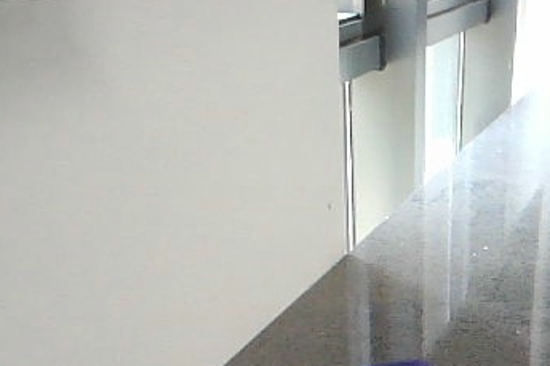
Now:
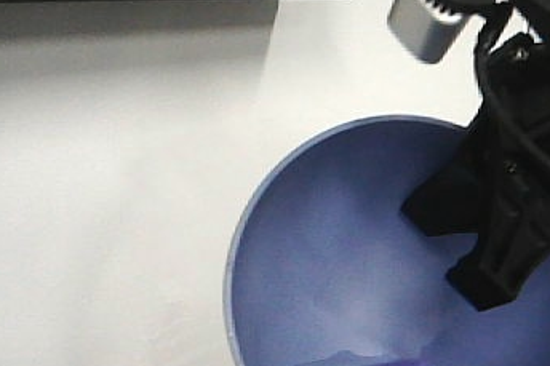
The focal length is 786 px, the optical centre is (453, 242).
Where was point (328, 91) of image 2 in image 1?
[86, 116]
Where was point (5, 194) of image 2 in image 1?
out of view
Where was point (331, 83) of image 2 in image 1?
[89, 105]
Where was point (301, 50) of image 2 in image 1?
[33, 65]
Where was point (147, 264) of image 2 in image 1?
out of view
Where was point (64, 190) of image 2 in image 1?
out of view
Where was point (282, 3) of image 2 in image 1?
out of view
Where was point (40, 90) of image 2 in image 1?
out of view
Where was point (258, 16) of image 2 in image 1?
out of view
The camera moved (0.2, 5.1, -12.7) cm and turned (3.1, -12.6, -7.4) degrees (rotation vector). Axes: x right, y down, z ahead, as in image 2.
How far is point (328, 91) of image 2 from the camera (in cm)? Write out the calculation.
In image 1: (86, 116)
Lens distortion: small
Corrected for the turn = (86, 116) rotated by (-3.1, 12.6, 7.4) degrees = (296, 135)
Disparity in y = 135 − 91 = 44 px
Pixels from centre = 135 − 242 = -107 px
Depth = (focal length × move down − pixels from centre × move ahead) / disparity = (786 × 5.1 − (-107) × (-12.7)) / 44 = (4008.6 − 1358.9) / 44 = 2649.7 / 44 = 60.2 cm
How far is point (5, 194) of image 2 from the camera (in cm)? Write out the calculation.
In image 1: out of view, so can't triangulate
Estimated depth ≈ 39.9 cm
